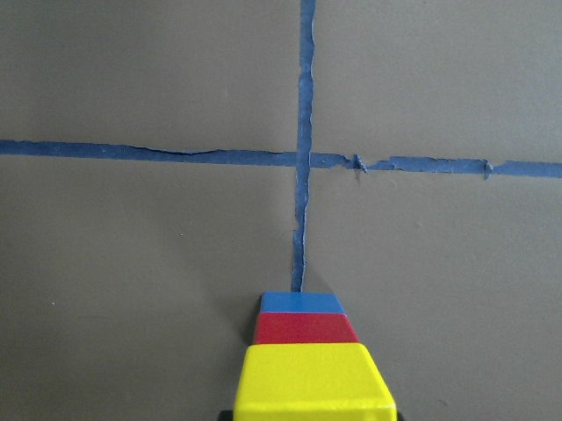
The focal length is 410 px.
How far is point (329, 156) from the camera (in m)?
0.27
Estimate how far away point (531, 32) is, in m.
0.27
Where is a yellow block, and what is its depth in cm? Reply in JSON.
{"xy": [291, 381], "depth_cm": 14.6}
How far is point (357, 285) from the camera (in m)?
0.28
